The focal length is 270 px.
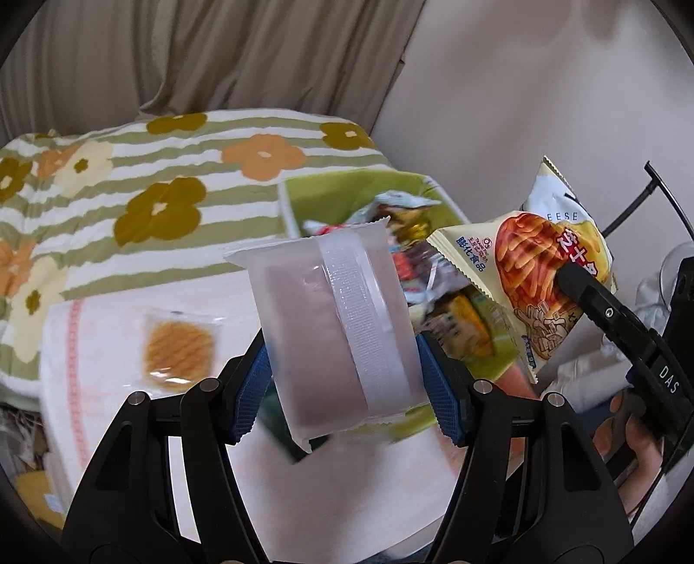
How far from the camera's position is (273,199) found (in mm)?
737

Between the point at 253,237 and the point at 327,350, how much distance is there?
59.6 centimetres

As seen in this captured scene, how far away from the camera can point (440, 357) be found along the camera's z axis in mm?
90

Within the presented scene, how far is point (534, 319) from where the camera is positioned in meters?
0.12

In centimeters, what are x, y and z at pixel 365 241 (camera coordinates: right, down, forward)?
(0.8, -1.1, 11.1)

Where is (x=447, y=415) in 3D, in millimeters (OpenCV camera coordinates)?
(31, 46, 70)

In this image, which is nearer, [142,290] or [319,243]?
[319,243]

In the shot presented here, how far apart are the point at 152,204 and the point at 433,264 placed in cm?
71.1

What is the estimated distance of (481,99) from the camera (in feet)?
2.51

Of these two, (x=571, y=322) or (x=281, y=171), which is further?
(x=281, y=171)

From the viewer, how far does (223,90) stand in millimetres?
983

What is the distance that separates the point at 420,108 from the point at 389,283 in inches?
48.53

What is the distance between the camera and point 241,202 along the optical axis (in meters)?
0.69

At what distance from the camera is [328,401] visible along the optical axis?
0.310 ft

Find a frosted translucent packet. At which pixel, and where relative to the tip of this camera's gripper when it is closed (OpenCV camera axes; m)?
(332, 323), offset (-0.005, -0.014, -0.031)

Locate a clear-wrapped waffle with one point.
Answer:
[180,347]

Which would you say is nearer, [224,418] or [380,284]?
[224,418]

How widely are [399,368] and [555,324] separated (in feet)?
0.32

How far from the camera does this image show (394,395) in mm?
96
